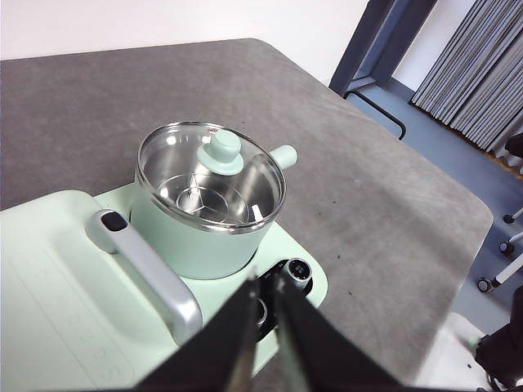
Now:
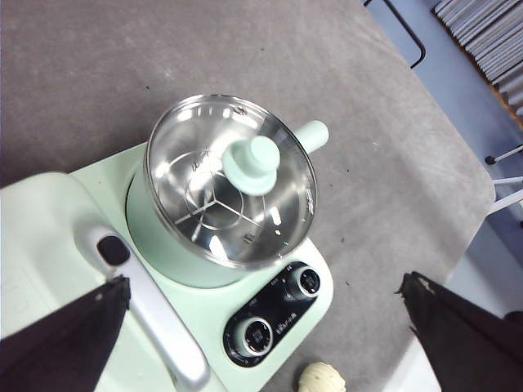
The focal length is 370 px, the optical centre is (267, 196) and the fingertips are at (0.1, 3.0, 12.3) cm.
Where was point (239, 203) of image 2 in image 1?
[223, 206]
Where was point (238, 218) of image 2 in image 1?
[224, 218]
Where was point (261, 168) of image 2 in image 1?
[227, 148]
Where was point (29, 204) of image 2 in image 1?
[50, 208]
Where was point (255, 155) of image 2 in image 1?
[220, 140]
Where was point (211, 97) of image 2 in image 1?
[184, 124]
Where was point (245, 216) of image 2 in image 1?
[230, 215]
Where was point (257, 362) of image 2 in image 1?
[259, 337]
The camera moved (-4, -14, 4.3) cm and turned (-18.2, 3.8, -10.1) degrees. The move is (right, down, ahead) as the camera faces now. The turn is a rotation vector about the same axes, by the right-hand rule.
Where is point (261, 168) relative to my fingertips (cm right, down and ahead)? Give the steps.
Same point in image 1: (227, 148)
Lens distortion: small
Without the rotation = (227, 148) rotated by (18.2, -3.8, 10.1) degrees = (218, 9)
Disparity in y = 9 - 168 = -159 px
Pixels from centre = 9 - 196 = -187 px
Depth = (focal length * move down - pixels from centre * move ahead) / disparity = (370 * (-14) - (-187) * 4.3) / (-159) = (-5180 - (-804.1)) / (-159) = -4375.9 / (-159) = 27.5 cm
Right of the camera = (x - centre x) * depth / focal length = (261 - 267) * 27.5 / 370 = -0.4 cm
Down from the camera = (y - centre y) * depth / focal length = (168 - 196) * 27.5 / 370 = -2.1 cm
Offset = (right, down, depth) - fingertips = (-0.4, -2.1, 27.5) - (0.1, 3.0, 12.3) = (-0.5, -5.1, 15.2) cm
Would closing now pinch that exact spot? no
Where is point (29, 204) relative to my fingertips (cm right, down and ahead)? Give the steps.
Same point in image 1: (50, 208)
Lens distortion: small
Without the rotation = (50, 208) rotated by (18.2, -3.8, 10.1) degrees = (13, 40)
Disparity in y = 40 - 204 = -164 px
Pixels from centre = 40 - 196 = -156 px
Depth = (focal length * move down - pixels from centre * move ahead) / disparity = (370 * (-14) - (-156) * 4.3) / (-164) = (-5180 - (-670.8)) / (-164) = -4509.2 / (-164) = 27.5 cm
Right of the camera = (x - centre x) * depth / focal length = (29 - 267) * 27.5 / 370 = -17.7 cm
Down from the camera = (y - centre y) * depth / focal length = (204 - 196) * 27.5 / 370 = 0.6 cm
Offset = (right, down, depth) - fingertips = (-17.7, 0.6, 27.5) - (0.1, 3.0, 12.3) = (-17.8, -2.4, 15.2) cm
Would closing now pinch that exact spot? no
